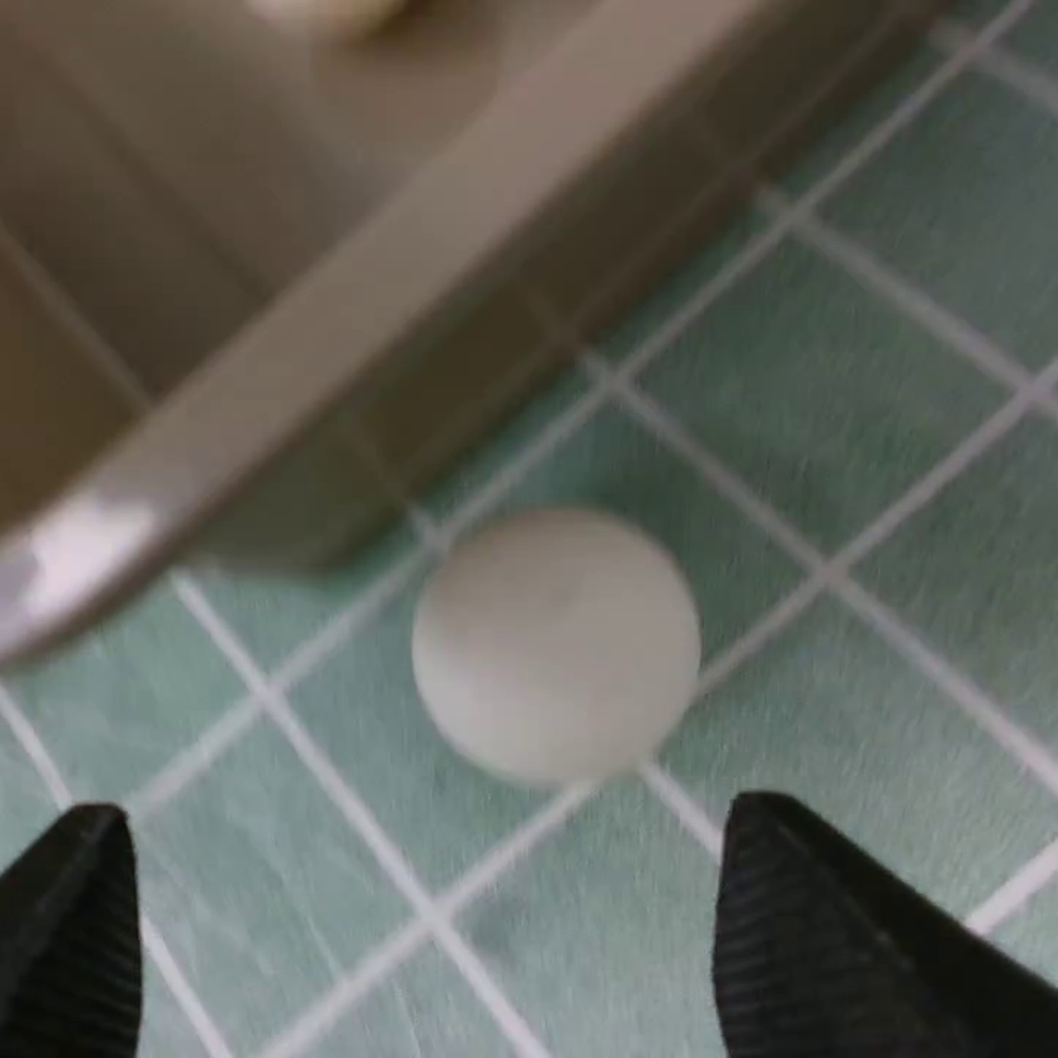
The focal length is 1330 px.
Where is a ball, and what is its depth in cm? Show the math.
Pixel: (556, 645)
Edge pixels: (410, 647), (701, 647)
Size in pixels = 701 - 410 = 291 px
True size ≈ 4.1 cm
Distance from the camera = focal length * true size / size in pixels = 1330 * 4.1 / 291 = 18.7 cm
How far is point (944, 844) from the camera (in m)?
0.173
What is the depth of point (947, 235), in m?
0.195
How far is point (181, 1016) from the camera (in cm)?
19.6
